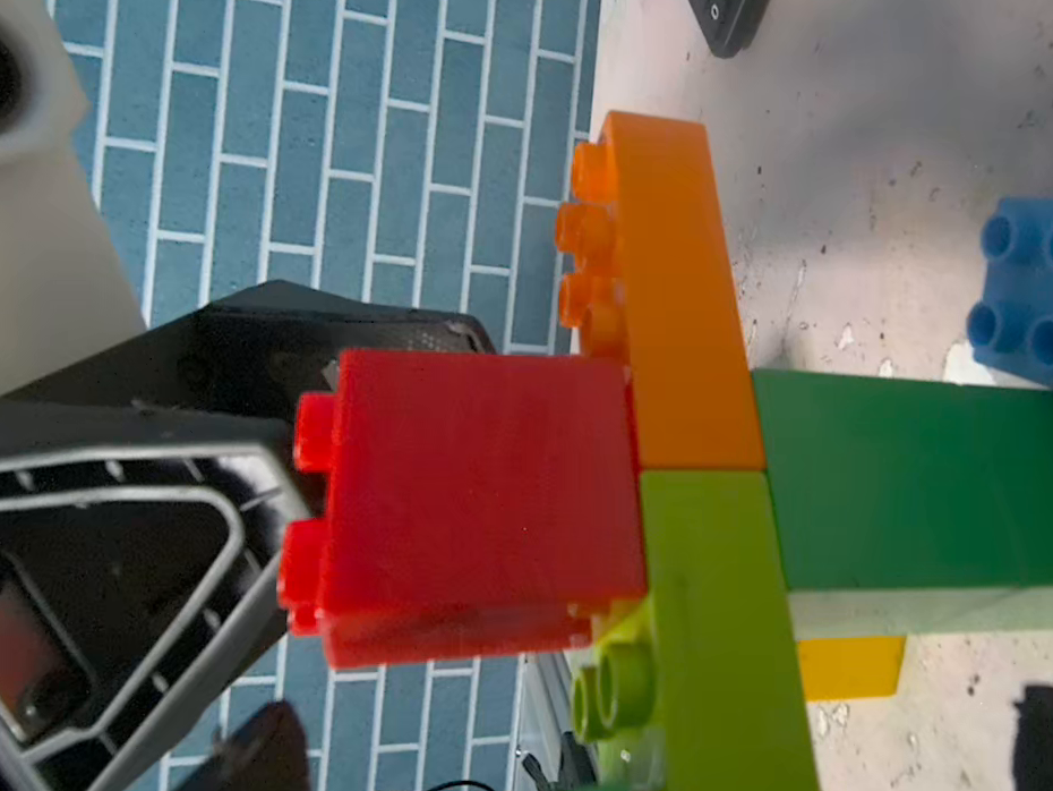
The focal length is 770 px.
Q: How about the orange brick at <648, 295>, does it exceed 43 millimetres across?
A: no
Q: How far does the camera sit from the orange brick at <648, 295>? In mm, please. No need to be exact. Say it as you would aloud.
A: one hundred twenty-one millimetres
